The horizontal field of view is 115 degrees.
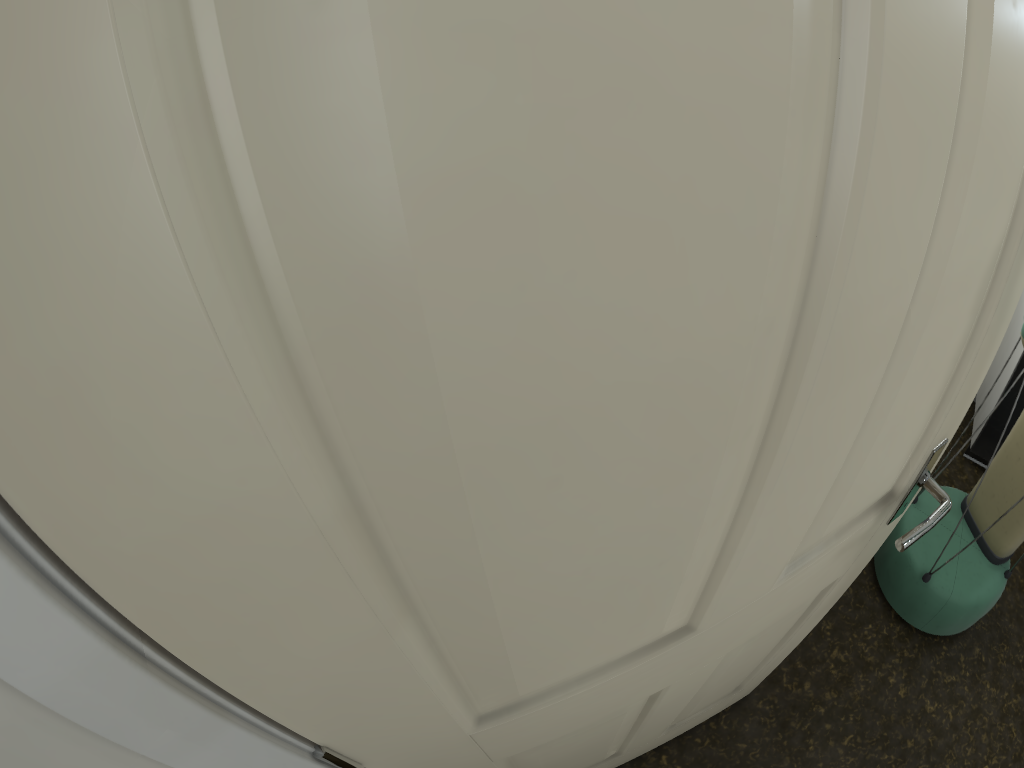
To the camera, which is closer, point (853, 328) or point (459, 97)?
point (459, 97)

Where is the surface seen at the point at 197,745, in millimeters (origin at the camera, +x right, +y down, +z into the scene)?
(-169, 194, 189)

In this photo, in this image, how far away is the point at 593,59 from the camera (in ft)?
0.365

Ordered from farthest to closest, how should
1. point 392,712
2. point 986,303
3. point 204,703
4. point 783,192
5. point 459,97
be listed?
point 986,303
point 392,712
point 204,703
point 783,192
point 459,97

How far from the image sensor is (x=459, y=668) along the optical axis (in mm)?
302

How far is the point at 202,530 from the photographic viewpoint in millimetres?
146

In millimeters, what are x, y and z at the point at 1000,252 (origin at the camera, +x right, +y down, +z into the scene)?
(440, -118, 299)

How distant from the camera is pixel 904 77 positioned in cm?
14.2

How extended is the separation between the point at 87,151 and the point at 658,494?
256 millimetres

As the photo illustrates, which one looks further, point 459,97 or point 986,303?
point 986,303

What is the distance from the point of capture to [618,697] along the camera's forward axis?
1.564 ft

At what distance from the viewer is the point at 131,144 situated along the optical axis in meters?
0.080

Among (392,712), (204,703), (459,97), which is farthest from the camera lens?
(392,712)

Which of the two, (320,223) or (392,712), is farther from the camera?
(392,712)

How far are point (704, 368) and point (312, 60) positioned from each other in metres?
0.175

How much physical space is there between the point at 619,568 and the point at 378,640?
0.139 meters

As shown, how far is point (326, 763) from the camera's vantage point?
30.5cm

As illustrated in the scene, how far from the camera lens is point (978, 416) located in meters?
1.646

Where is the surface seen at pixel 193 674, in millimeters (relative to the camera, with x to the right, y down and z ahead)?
(-163, 149, 196)

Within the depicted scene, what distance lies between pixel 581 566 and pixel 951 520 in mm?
1780

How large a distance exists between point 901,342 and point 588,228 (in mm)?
284

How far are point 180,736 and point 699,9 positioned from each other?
369 millimetres

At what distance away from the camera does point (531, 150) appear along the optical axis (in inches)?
4.78
